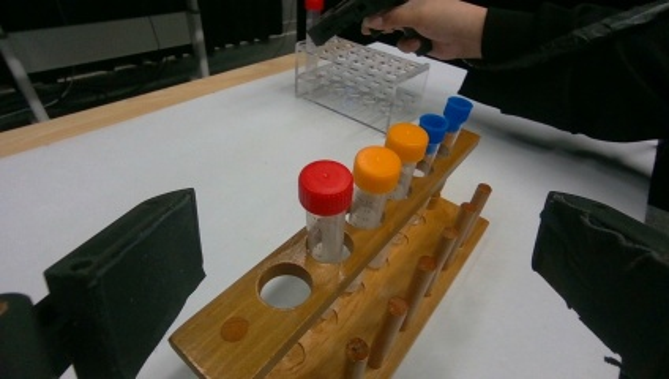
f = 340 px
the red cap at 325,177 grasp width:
2 cm.
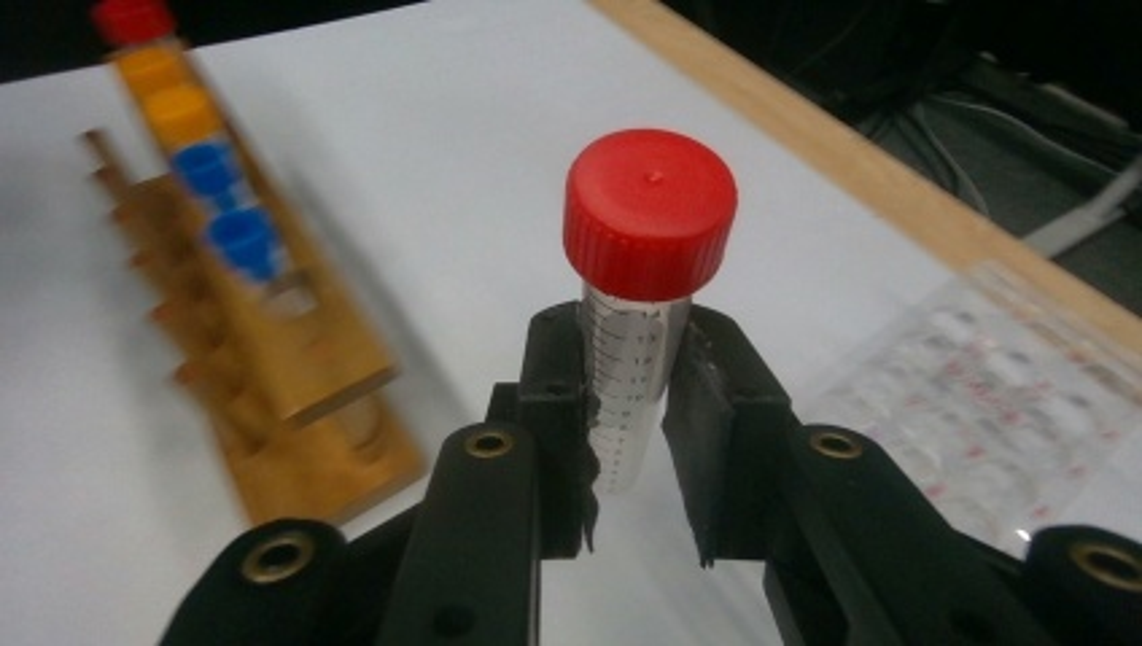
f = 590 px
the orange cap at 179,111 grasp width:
2 cm.
